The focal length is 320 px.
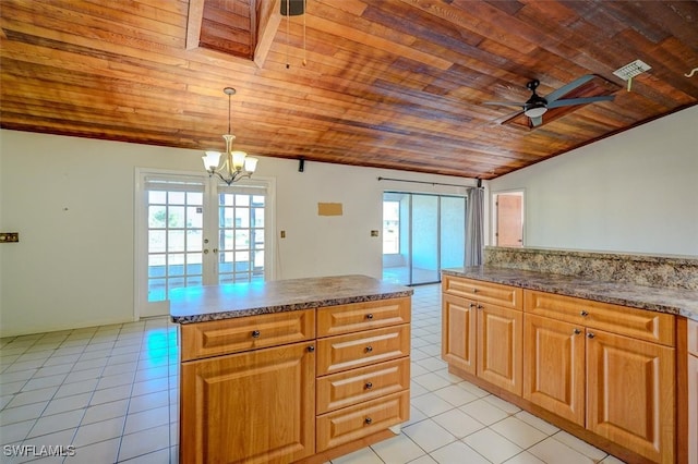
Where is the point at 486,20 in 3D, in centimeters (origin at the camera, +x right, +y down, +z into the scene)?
(108, -167, 252)

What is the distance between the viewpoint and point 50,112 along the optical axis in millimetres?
3367

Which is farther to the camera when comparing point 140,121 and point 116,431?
point 140,121

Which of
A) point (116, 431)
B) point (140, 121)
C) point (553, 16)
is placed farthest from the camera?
point (140, 121)

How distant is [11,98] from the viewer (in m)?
3.12

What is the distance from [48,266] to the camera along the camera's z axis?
3.72 m

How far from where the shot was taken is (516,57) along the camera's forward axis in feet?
9.89

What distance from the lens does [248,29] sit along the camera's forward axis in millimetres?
2768

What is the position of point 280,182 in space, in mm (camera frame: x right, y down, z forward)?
(-1044, -760, 4922)

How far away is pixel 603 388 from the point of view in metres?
1.71

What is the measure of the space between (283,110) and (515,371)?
3.36 metres

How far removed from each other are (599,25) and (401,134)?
2.36 m

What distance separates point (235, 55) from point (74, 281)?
330 cm

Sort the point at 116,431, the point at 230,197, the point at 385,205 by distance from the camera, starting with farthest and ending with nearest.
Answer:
1. the point at 385,205
2. the point at 230,197
3. the point at 116,431

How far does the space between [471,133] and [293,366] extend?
4406 mm

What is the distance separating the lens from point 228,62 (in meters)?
2.81

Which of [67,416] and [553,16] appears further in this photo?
[553,16]

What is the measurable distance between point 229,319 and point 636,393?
2003mm

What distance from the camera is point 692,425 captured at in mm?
1420

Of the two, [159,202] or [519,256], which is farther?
[159,202]

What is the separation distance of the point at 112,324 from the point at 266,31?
3865 mm

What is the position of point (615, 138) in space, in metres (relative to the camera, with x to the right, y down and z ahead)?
(4.30, -1.50, 5.18)

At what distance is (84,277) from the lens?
3.88 meters
